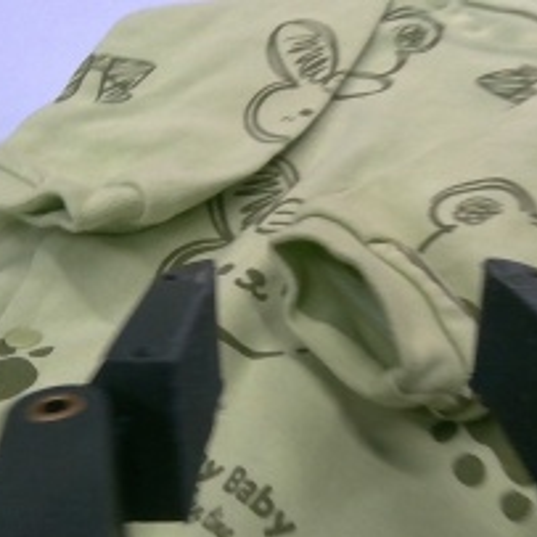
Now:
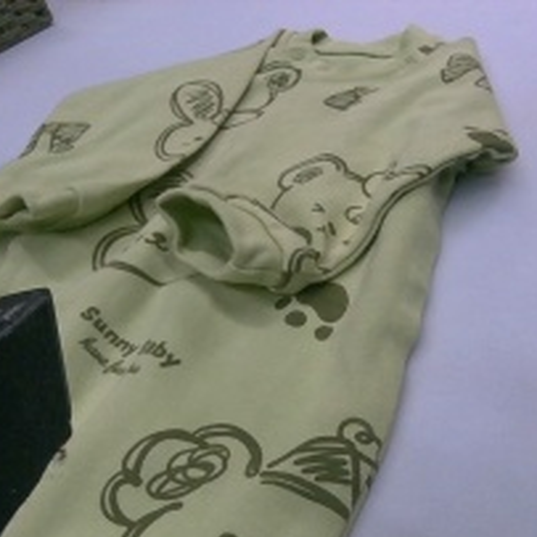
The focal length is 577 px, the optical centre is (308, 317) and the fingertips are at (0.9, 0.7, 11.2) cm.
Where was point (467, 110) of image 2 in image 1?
out of view
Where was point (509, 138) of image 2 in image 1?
out of view
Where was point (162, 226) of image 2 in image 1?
[261, 259]
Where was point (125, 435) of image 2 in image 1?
out of view
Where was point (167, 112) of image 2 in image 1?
[263, 63]
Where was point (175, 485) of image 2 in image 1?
out of view
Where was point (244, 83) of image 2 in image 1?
[366, 33]
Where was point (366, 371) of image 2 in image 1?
out of view
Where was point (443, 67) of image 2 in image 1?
out of view
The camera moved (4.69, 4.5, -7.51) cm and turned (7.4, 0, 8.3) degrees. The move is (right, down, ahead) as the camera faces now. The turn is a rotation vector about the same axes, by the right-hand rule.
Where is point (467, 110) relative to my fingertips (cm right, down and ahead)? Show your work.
In image 1: out of view, so can't triangulate
Depth by eye ≈ 25.7 cm
Right of the camera = (x − centre x) × depth / focal length = (467 − 308) × 25.7 / 577 = 7.1 cm
Down from the camera = (y − centre y) × depth / focal length = (110 − 317) × 25.7 / 577 = -9.2 cm
From the fingertips = (right, down, depth) − fingertips = (7.1, -9.2, 25.7) − (0.9, 0.7, 11.2) = (6.2, -9.9, 14.5) cm
Between the fingers? no
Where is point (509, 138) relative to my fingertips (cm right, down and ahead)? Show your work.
In image 1: out of view, so can't triangulate
Depth by eye ≈ 23.6 cm
Right of the camera = (x − centre x) × depth / focal length = (509 − 308) × 23.6 / 577 = 8.2 cm
Down from the camera = (y − centre y) × depth / focal length = (138 − 317) × 23.6 / 577 = -7.3 cm
From the fingertips = (right, down, depth) − fingertips = (8.2, -7.3, 23.6) − (0.9, 0.7, 11.2) = (7.3, -8.0, 12.4) cm
Between the fingers? no
